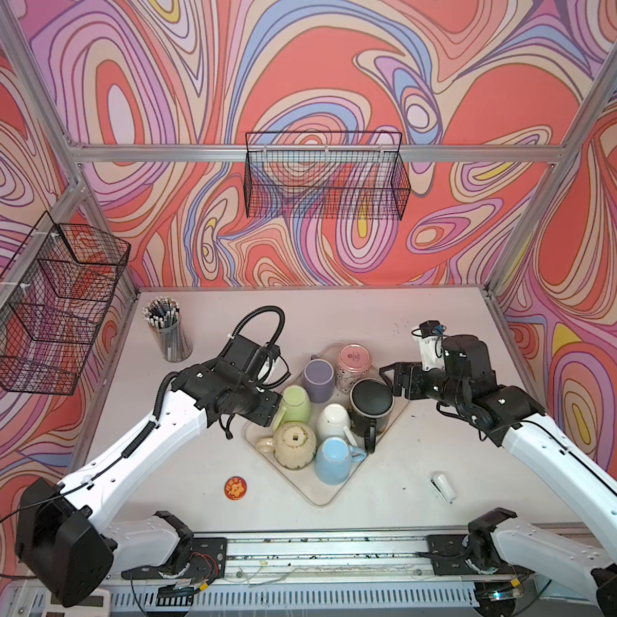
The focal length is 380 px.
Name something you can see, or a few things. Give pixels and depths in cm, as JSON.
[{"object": "black mug", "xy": [369, 411], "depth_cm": 82.6}, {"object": "cream round mug", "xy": [293, 445], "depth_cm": 80.5}, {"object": "small white object", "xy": [439, 480], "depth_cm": 81.9}, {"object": "purple mug", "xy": [318, 374], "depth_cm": 92.9}, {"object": "white mug", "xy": [333, 420], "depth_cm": 82.2}, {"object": "metal pen holder cup", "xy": [174, 344], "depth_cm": 100.8}]
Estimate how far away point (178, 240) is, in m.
1.129
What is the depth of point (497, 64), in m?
0.798
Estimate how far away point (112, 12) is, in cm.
72.5
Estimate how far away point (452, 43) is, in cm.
77.1
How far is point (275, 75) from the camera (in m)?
0.813
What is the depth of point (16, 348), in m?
0.721
